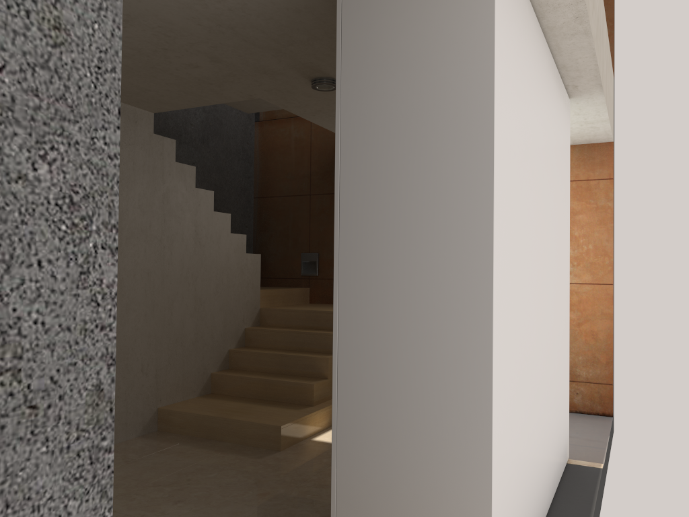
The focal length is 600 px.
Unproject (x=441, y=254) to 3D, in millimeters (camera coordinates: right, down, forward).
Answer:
(337, -15, 2071)

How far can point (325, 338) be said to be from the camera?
5371 mm

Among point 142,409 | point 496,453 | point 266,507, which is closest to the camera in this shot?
point 496,453

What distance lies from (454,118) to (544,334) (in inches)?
57.1

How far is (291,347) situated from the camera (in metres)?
5.53

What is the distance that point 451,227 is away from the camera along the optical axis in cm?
206

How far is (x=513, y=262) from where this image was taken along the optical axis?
7.56ft

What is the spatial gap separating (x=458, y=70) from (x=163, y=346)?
11.7 ft

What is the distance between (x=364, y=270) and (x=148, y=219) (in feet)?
9.61

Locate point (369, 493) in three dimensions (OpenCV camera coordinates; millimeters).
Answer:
(89, 855, 2170)

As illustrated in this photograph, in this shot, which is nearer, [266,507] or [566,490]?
[266,507]

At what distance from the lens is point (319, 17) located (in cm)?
288

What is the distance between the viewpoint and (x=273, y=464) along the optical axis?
155 inches

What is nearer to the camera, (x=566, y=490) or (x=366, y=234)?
(x=366, y=234)

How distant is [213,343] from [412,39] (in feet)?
12.6

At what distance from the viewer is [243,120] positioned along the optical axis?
709cm

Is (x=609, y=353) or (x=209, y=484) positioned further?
(x=609, y=353)

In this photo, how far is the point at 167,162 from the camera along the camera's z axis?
4815mm

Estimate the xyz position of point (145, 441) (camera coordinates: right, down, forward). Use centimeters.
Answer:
(-147, 135, 442)

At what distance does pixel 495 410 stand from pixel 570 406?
4.04 meters

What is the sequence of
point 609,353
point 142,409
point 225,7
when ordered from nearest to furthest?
point 225,7 → point 142,409 → point 609,353

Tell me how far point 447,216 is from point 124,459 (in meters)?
3.05

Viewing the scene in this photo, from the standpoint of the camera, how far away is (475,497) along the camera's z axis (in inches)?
78.7
